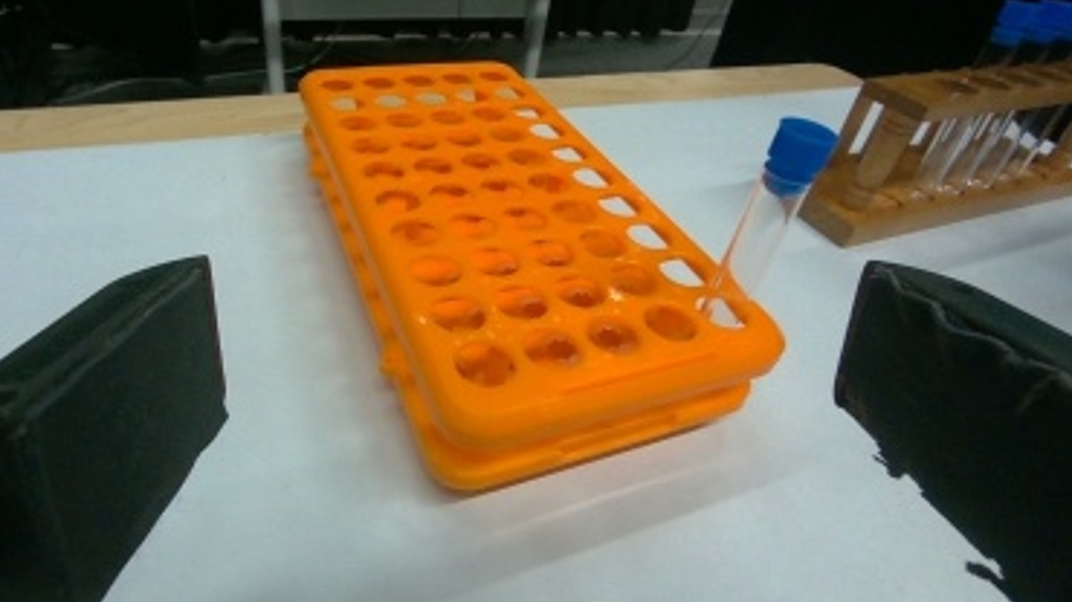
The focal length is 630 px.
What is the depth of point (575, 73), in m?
2.204
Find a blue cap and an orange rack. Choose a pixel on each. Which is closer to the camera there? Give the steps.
Blue cap: pixel (804, 143), depth ≈ 17.5 cm
Orange rack: pixel (557, 357), depth ≈ 20.0 cm
Comparison: 17.5 < 20.0
Closer to the camera: blue cap
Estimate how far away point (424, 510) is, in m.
0.200
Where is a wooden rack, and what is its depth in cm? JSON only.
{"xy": [867, 206], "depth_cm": 35.6}
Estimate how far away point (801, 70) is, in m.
0.646
